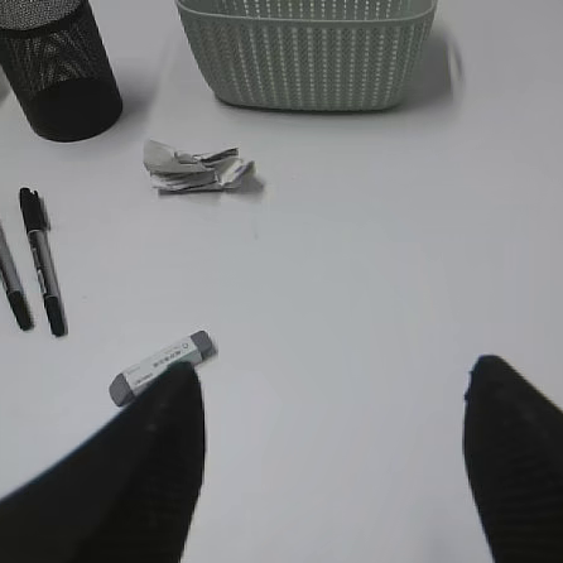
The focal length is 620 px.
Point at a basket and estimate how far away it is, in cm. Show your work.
Pixel: (307, 52)
Opposite edges: (195, 56), (419, 56)
Size in pixels = 419 - 195 = 224 px
Real size: about 17.5 cm
Depth = focal length * real size / size in pixels = 620 * 17.5 / 224 = 48.4 cm
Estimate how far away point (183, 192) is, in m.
0.465
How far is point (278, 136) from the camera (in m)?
0.504
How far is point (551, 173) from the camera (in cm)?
47.8
